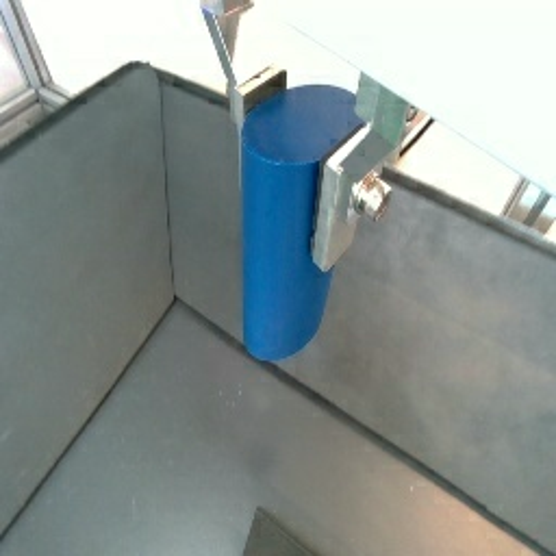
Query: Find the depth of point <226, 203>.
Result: Point <226, 203> sits about 43.3 cm away.
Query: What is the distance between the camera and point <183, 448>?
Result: Roughly 37.4 cm from the viewpoint.
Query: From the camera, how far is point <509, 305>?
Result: Estimated at 33.3 cm.
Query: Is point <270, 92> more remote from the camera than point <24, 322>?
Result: No.
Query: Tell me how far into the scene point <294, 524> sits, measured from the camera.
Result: Depth: 34.0 cm.
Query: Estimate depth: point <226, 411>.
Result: Roughly 39.6 cm.
